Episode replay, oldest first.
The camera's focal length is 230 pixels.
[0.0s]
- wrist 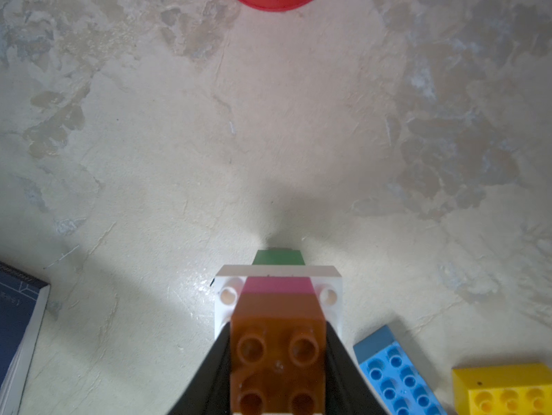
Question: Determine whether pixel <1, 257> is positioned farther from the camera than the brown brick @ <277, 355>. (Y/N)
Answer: Y.

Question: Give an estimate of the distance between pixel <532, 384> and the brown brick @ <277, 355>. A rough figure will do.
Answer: Approximately 8 inches.

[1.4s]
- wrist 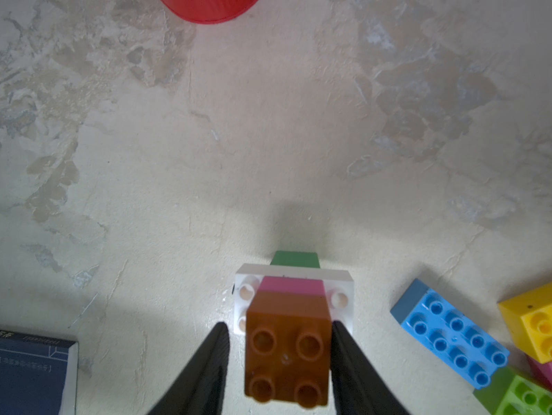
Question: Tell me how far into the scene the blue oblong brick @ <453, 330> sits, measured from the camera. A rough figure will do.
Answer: The blue oblong brick @ <453, 330> sits about 6 inches away.

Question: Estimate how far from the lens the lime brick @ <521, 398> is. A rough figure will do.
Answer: Estimated at 6 inches.

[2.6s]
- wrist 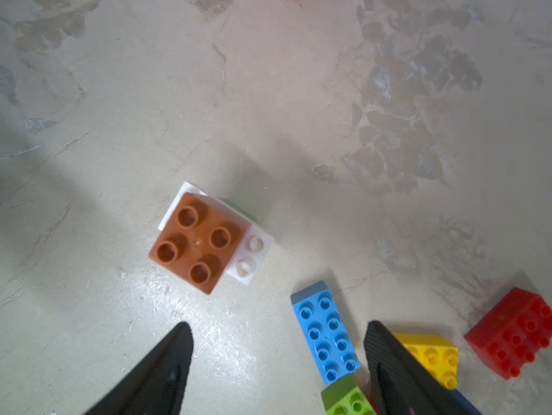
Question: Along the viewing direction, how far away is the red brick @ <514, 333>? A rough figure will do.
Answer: Its depth is about 7 inches.

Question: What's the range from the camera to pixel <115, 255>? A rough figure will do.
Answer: About 8 inches.

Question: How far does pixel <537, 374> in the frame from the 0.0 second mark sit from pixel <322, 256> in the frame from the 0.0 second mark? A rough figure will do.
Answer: ~7 inches

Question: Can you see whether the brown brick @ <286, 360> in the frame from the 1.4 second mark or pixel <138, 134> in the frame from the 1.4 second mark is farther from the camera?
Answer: Farther: pixel <138, 134> in the frame from the 1.4 second mark

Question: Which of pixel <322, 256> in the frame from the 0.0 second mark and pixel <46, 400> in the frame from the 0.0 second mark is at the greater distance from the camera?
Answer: Looks like pixel <46, 400> in the frame from the 0.0 second mark.

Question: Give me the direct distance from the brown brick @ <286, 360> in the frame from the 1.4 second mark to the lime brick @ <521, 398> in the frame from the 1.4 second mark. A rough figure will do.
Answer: Straight line: 7 inches.

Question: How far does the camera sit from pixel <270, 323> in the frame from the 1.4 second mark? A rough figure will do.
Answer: I'd estimate 3 inches.

